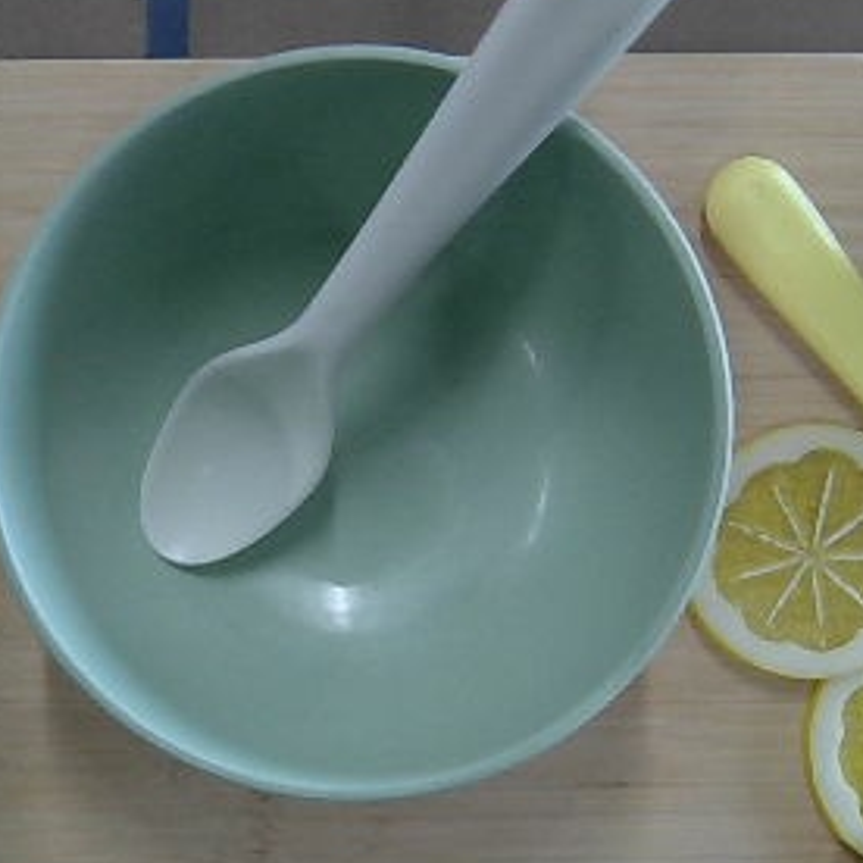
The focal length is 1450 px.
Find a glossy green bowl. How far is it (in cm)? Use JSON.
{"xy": [489, 561], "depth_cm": 30.4}
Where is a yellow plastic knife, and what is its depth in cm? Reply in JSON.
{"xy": [761, 214], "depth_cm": 32.7}
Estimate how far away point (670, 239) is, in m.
0.257
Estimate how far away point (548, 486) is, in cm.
29.7
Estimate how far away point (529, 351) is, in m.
0.297
